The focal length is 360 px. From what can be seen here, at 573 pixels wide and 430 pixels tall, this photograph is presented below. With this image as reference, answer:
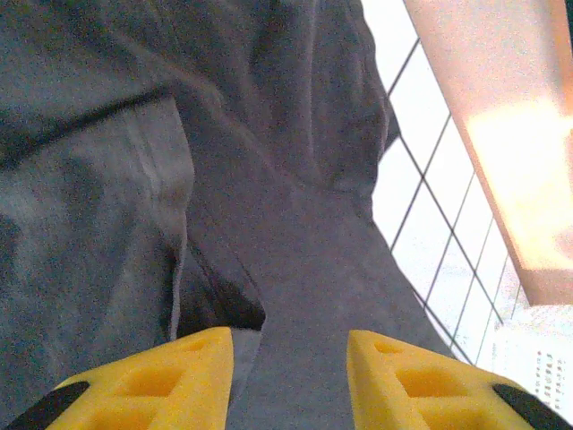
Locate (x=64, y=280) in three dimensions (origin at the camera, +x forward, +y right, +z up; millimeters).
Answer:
(157, -99, -29)

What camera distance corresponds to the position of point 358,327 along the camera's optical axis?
12.20 inches

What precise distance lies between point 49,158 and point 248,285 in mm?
130

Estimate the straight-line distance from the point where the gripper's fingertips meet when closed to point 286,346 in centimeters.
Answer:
16.9

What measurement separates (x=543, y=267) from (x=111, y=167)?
680mm

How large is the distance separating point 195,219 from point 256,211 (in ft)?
0.142

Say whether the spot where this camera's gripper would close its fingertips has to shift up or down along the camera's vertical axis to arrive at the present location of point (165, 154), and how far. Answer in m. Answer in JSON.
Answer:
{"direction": "up", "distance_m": 0.066}

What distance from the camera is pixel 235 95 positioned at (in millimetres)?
214

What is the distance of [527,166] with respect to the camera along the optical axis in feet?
1.438

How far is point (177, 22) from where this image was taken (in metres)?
0.184

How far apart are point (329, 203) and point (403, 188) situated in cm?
11.2

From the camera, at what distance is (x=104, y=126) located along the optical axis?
15.7cm

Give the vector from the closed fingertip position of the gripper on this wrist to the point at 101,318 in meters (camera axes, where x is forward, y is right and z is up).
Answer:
(0.075, -0.090, -0.015)

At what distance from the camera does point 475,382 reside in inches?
2.54

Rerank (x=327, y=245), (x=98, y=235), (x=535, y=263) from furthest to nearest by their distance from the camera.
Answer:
(x=535, y=263)
(x=327, y=245)
(x=98, y=235)

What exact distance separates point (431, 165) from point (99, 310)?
0.344 metres

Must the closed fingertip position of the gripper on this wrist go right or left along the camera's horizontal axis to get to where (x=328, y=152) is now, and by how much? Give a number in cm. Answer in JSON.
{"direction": "right", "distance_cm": 3.2}

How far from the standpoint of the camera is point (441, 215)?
1.335 ft

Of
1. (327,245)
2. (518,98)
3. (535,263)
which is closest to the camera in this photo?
(327,245)

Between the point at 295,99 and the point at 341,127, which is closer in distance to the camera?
the point at 295,99

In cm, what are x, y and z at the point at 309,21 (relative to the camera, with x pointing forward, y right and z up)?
(24.3, 1.7, 13.6)

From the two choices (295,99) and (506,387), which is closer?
(506,387)

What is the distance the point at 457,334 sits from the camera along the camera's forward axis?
0.458 metres

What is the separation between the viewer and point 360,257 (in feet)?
1.003

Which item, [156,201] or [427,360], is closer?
[427,360]

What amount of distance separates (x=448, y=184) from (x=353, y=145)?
0.192 meters

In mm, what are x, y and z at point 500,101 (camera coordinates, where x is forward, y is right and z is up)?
(385, 236, 127)
